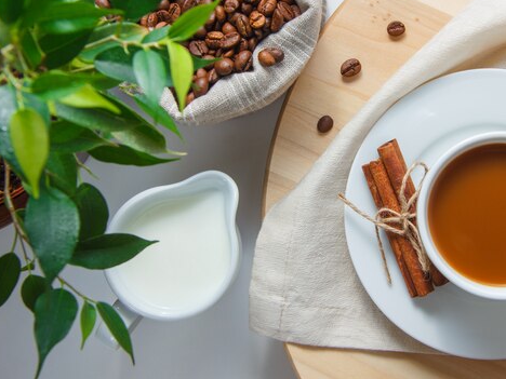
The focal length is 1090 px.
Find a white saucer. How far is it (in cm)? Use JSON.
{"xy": [457, 123], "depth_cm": 60.0}
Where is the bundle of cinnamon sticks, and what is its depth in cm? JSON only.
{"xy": [387, 198], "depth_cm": 59.5}
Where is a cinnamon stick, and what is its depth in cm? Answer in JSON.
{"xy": [397, 181], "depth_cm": 59.2}
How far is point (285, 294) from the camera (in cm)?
62.7
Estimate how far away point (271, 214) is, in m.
0.62
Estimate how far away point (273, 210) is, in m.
0.62
